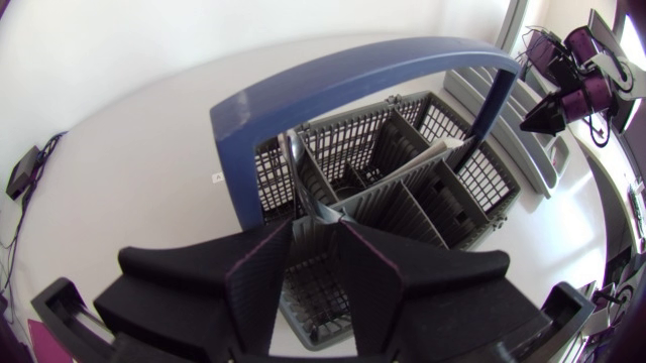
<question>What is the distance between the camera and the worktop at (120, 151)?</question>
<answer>Approx. 326 millimeters.</answer>
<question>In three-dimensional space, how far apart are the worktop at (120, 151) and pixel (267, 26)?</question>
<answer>Approx. 457 millimeters.</answer>
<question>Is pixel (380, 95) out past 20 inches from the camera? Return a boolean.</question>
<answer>False</answer>
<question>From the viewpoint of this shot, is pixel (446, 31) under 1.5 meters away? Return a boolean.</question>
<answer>True</answer>
